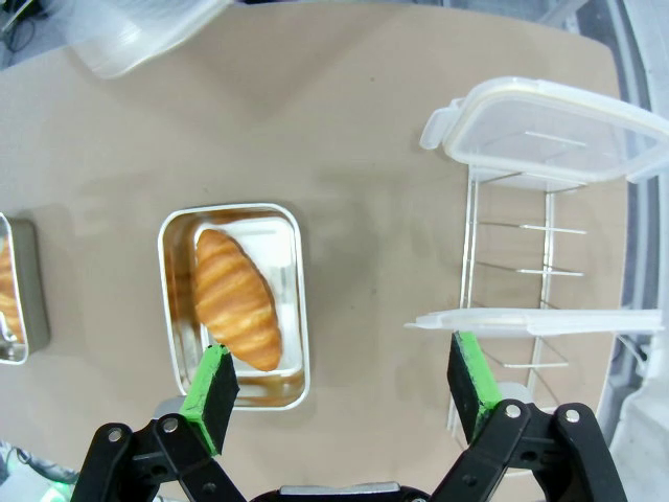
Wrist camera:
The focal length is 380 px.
1. Which side of the lid at (516, 124), right or left from the camera's view, is nearer to the croissant at (233, 295) for a hand to reach in?
A) left
B) right
A)
2. Viewing this photo on a small screen that starts at the top and scrolls down, which of the croissant at (233, 295) or the lid at (516, 124) comes into view first?
A) the croissant
B) the lid
B)
3. If this image loads line by line from the top down, which of the croissant at (233, 295) or the lid at (516, 124) appears on screen first?
A) the lid
B) the croissant
A)
4. When adding a border on one side to centre the croissant at (233, 295), which side gets the border, right or left?
A) left
B) right
A)
